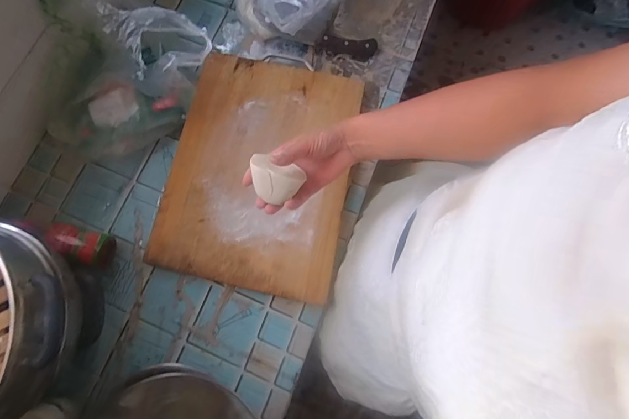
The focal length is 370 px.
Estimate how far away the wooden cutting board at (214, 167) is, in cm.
63.7
